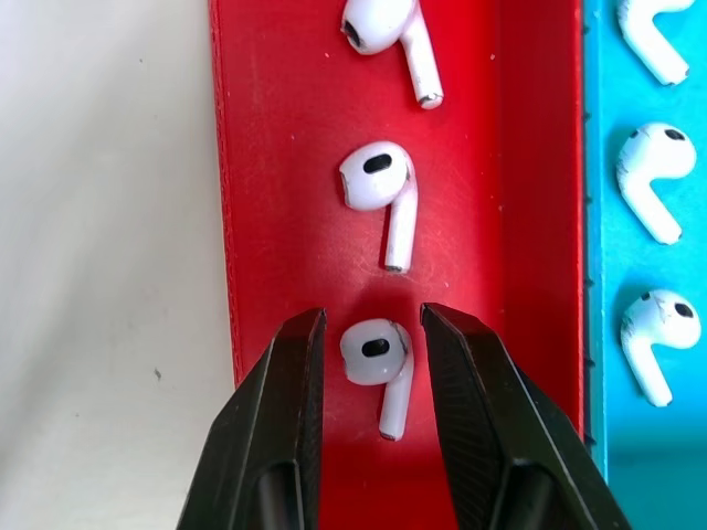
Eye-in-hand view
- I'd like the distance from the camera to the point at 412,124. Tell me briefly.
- The point at 412,124 sits about 0.11 m away.
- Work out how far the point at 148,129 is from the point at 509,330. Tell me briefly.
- It comes to 0.11 m.
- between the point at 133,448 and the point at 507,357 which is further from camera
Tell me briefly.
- I'd go with the point at 133,448.
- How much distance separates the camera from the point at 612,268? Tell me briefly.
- 0.12 m or so.
